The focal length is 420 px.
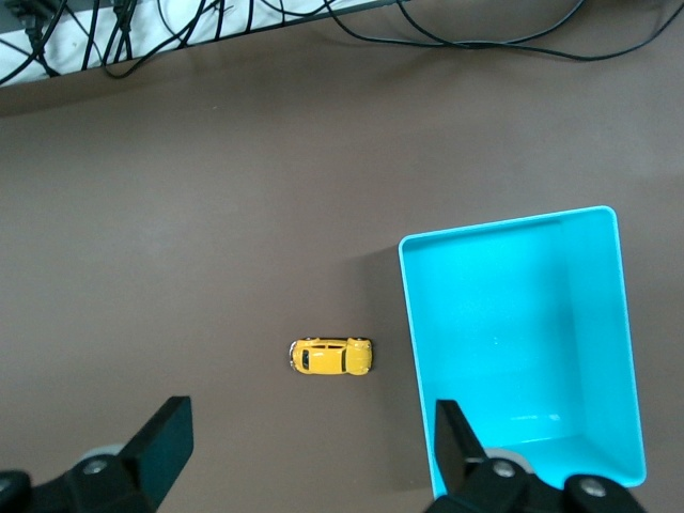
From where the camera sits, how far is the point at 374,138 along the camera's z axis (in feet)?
1.83

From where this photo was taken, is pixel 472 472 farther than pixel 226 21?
No

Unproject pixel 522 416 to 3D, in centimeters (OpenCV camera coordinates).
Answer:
(24.2, 21.6, 56.0)

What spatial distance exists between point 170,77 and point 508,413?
2.137 feet

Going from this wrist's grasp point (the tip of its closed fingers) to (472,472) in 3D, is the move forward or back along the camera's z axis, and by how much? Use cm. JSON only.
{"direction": "back", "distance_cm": 5.6}

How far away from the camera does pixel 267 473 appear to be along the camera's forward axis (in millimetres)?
577

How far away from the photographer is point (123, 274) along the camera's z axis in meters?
0.57

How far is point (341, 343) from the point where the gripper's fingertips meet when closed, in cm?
39.0

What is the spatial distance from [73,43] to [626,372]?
80.9cm

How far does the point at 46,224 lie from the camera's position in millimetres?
575

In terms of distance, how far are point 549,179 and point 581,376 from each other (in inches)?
10.47

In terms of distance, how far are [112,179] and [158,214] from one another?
0.08 m

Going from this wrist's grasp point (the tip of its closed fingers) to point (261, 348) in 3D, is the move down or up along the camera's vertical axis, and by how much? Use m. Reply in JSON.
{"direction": "down", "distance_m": 0.066}

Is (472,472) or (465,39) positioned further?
(465,39)

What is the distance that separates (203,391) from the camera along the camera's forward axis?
0.58m

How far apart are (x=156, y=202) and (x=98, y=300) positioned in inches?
6.35

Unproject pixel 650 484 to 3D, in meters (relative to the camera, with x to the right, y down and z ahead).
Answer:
(0.416, 0.308, 0.559)

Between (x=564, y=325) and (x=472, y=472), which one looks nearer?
(x=472, y=472)

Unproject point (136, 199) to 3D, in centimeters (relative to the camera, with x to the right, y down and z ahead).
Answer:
(-28.9, -8.2, 57.0)

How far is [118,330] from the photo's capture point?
1.893 ft

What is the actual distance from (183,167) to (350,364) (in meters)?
0.35

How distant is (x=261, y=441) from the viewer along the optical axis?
0.58 m

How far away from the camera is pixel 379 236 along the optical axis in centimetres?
56.1

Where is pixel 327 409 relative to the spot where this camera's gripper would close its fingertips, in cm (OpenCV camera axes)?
(-1.3, 15.0, 40.8)

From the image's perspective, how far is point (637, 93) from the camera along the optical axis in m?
0.54
